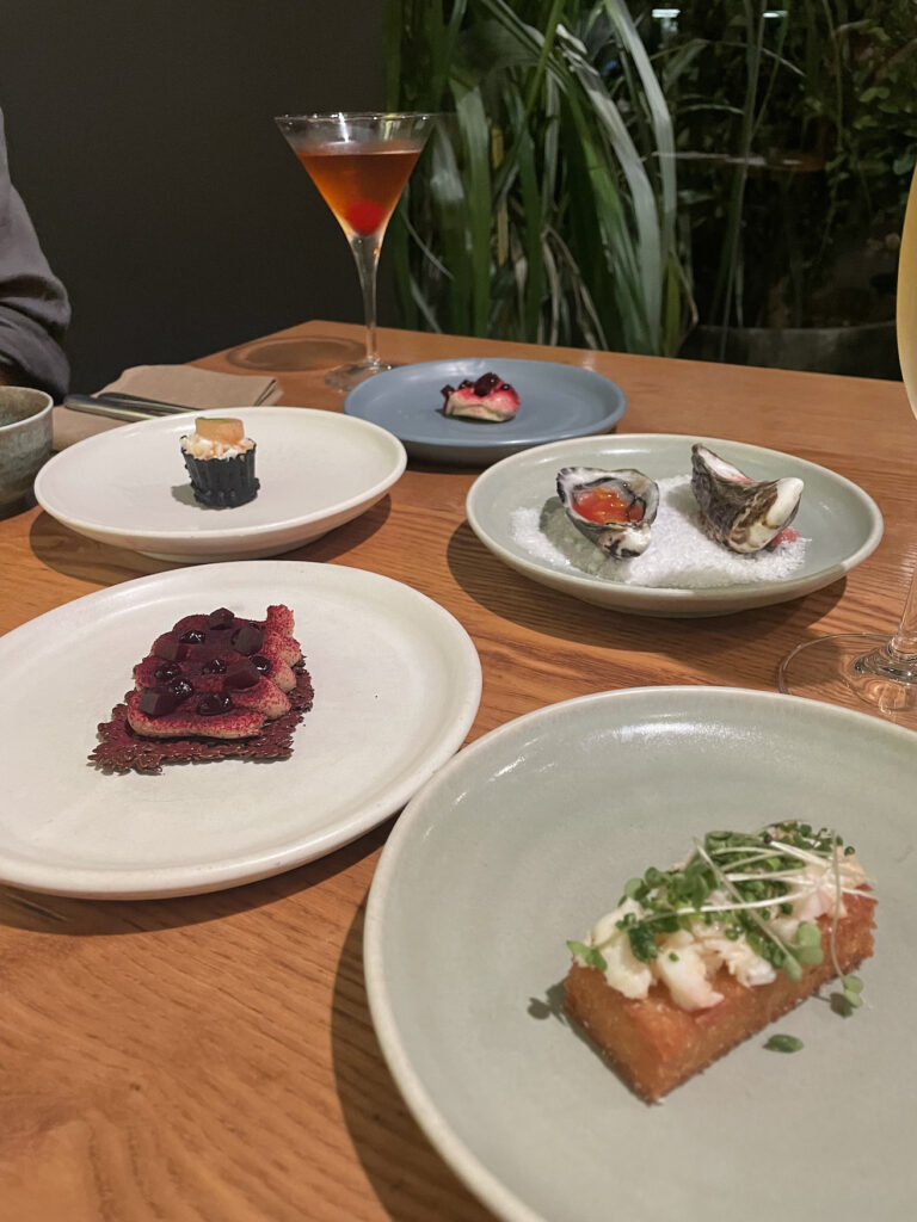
Operator: How far away from the viewer does the microgreen garnish at (744, 899) sit in inches? Leave out the unit.
Robot: 14.0
Operator: Depth estimate for the beige linen napkin at (171, 393), please. Report lengths in inches. Leave out the unit.
Robot: 30.1
Operator: Tell me the distance between the microgreen garnish at (744, 899) and the beige linen napkin at (171, 393). Report lengths in inches. Leave out the unit.
Robot: 21.2
